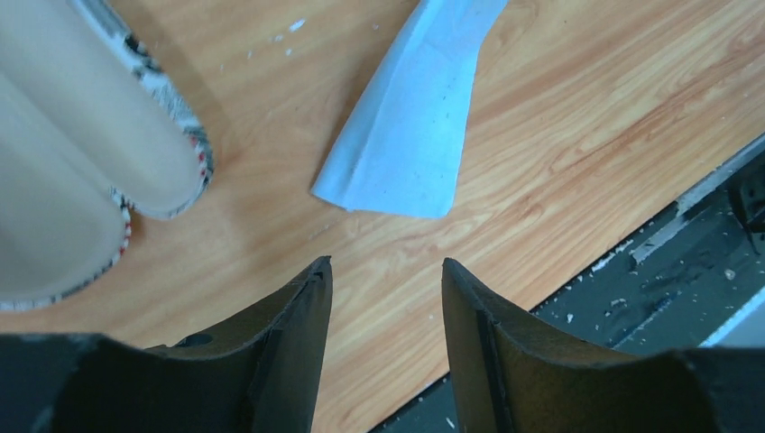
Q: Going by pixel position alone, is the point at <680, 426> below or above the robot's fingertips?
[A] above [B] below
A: B
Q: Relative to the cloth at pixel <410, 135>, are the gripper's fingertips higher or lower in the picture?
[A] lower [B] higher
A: A
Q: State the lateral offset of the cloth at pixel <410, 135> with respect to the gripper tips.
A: Right 13mm.
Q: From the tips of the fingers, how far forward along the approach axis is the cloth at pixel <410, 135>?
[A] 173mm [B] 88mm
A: B
